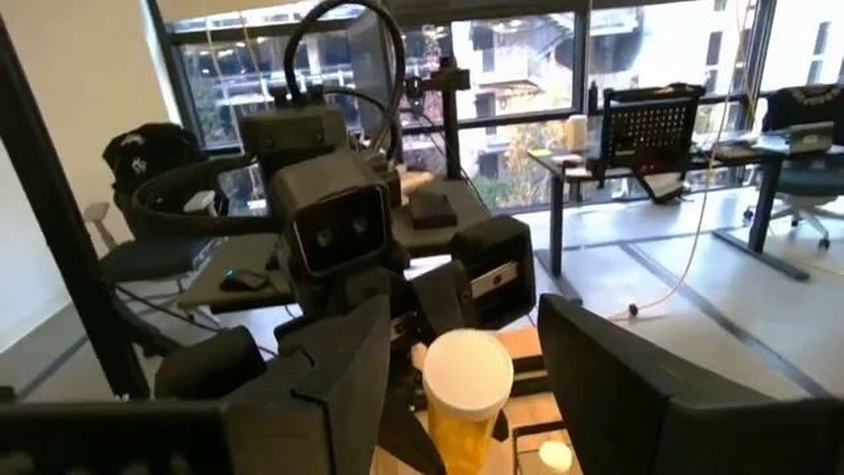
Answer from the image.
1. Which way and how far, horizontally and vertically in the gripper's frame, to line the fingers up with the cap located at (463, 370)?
0.1 cm left, 2.5 cm down
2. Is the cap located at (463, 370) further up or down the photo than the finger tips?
down
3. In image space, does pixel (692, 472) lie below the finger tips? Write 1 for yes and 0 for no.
1
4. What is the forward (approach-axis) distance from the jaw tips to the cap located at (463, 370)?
roughly 0.8 cm
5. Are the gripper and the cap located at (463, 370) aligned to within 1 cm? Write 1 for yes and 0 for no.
0
